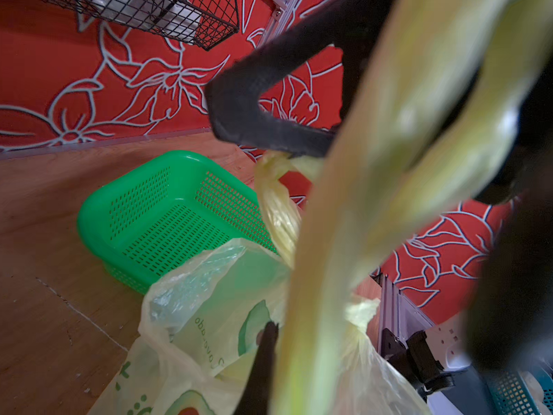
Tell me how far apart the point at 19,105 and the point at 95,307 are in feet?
1.00

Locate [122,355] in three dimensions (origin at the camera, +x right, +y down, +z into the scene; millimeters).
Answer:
(-187, 169, 293)

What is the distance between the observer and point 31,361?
252 millimetres

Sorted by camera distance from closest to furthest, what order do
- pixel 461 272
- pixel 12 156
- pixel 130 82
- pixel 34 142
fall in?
1. pixel 12 156
2. pixel 34 142
3. pixel 130 82
4. pixel 461 272

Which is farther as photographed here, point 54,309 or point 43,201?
point 43,201

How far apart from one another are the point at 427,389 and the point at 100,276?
1.948ft

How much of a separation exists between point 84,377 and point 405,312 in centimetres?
75.3

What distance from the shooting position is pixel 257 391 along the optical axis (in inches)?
2.50

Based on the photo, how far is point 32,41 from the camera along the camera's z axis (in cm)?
31.6

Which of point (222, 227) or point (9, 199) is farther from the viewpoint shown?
point (222, 227)

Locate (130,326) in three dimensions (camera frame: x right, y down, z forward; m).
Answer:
(-0.191, 0.145, 0.315)

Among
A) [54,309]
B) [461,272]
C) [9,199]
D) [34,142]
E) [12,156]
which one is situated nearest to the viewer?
[54,309]

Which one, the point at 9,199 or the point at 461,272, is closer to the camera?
the point at 9,199

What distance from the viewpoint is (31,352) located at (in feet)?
0.84

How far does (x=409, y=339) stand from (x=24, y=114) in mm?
775

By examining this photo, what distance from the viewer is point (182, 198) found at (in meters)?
0.48

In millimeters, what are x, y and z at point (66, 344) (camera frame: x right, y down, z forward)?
(-237, 144, 274)

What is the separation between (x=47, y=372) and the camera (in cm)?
25.3

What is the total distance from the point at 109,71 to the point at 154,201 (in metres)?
0.23

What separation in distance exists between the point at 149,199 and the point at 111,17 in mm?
242

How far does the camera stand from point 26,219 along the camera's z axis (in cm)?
32.6

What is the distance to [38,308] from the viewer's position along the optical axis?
279 mm

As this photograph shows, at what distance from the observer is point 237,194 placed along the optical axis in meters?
0.48
